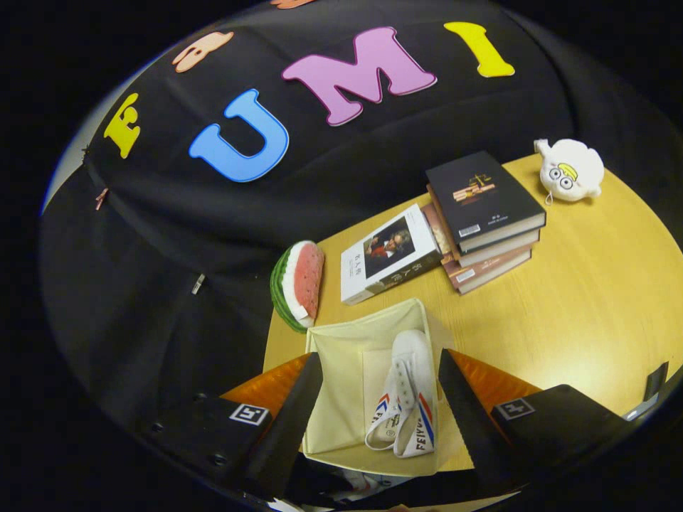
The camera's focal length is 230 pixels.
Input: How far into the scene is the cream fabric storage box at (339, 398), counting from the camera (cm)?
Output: 34 cm.
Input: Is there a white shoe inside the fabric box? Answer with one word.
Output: Yes
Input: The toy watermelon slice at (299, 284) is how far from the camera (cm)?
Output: 59 cm.
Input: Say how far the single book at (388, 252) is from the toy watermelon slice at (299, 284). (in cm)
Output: 25 cm.
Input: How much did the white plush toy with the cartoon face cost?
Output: I can't tell what the plush toy cost from the photo.
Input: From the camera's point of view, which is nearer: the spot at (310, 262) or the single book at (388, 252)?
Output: The single book at (388, 252).
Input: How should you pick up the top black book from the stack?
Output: Grip it firmly by opposite edges of its cover and lift it slowly and level so the books beneath don't slide.
